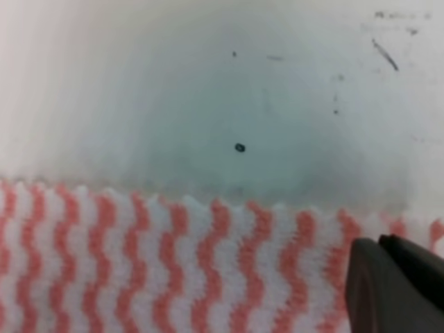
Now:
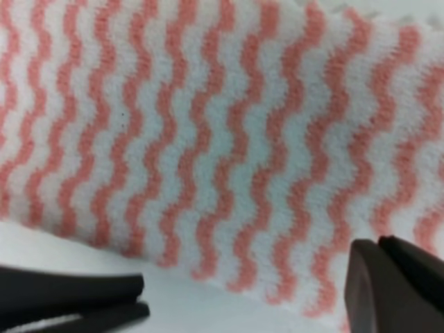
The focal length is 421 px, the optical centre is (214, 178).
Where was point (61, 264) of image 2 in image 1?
out of view
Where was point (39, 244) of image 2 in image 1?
out of view
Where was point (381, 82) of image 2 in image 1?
[288, 265]
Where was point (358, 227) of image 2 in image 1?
out of view
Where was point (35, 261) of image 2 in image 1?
out of view
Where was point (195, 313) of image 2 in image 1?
out of view
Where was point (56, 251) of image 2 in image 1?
out of view
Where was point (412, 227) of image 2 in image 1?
out of view
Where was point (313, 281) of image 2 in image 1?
out of view
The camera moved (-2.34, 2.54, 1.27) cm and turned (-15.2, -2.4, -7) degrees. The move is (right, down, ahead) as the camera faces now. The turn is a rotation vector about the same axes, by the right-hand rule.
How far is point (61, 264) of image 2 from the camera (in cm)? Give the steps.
In image 1: out of view, so can't triangulate
Depth by eye ≈ 18.4 cm
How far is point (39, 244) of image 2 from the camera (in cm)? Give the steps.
In image 1: out of view, so can't triangulate
Depth by eye ≈ 18.4 cm
